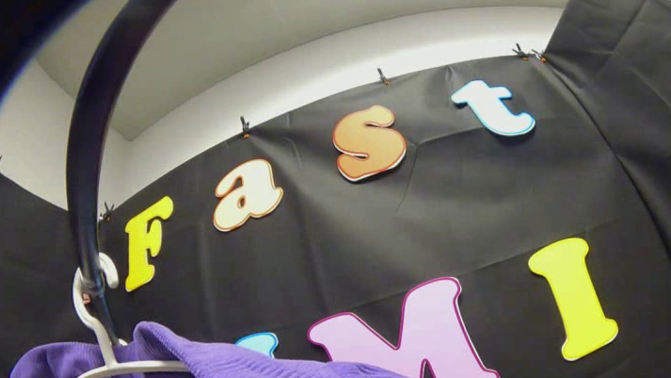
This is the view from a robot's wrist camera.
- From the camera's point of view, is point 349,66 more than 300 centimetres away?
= no
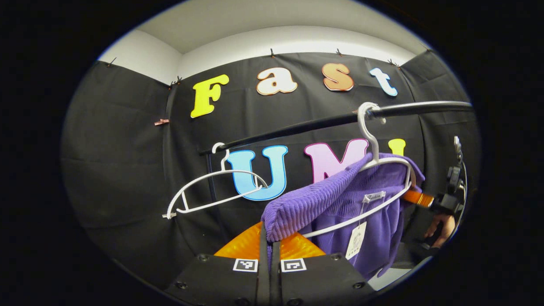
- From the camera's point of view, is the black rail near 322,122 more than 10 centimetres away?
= yes
